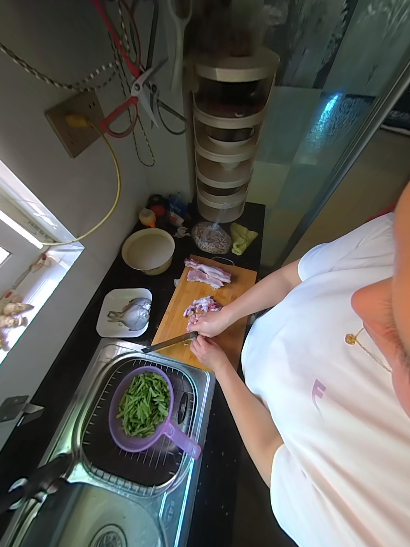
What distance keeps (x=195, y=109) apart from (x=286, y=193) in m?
0.685

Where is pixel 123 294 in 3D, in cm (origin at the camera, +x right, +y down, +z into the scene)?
(-30.9, 7.8, 67.5)

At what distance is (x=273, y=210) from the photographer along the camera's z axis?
117.4cm

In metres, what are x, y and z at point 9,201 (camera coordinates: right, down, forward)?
(-0.473, -0.175, 0.428)

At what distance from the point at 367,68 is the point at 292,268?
75.4cm

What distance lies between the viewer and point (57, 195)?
22.34 inches

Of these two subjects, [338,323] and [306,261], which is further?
[306,261]

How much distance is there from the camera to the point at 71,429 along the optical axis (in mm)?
521

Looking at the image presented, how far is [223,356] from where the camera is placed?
1.673 feet

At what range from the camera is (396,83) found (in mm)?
521

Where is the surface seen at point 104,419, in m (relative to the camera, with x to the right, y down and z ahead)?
(-0.313, 0.455, 0.552)

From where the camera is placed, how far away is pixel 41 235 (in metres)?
0.512

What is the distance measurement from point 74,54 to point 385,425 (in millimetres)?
885

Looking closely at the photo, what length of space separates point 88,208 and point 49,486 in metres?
0.746

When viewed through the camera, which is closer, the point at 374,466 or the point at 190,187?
the point at 374,466

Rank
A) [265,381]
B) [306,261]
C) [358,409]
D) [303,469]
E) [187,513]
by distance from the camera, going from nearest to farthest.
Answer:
[358,409], [303,469], [265,381], [306,261], [187,513]

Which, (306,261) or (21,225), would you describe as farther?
(21,225)

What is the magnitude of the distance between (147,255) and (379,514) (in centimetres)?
70.9

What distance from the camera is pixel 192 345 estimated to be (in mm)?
547

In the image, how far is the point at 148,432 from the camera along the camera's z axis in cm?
55.7

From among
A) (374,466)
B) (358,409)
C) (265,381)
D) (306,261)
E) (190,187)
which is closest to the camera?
(374,466)

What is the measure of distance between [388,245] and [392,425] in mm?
191

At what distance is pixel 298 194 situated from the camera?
40.64 inches
